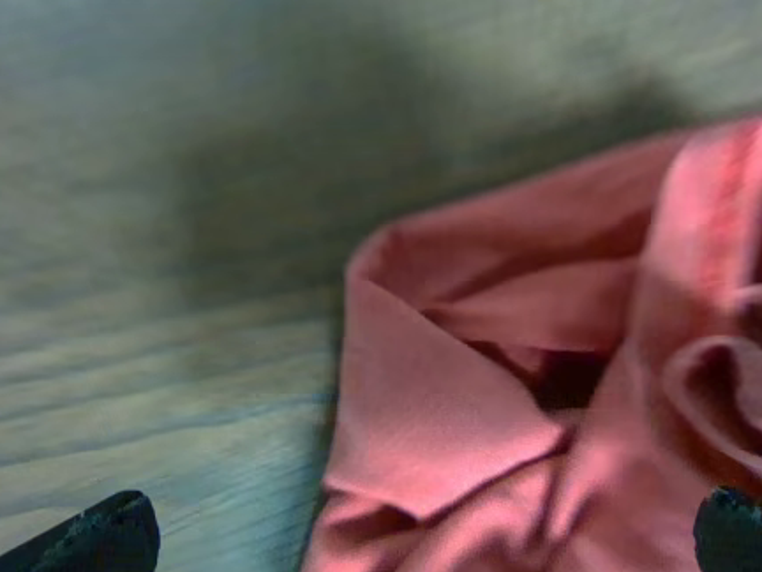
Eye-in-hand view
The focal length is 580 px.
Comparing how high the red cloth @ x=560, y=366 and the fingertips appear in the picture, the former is higher.
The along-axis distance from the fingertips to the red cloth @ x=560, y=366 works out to 3.3 in.
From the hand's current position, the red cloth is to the right.
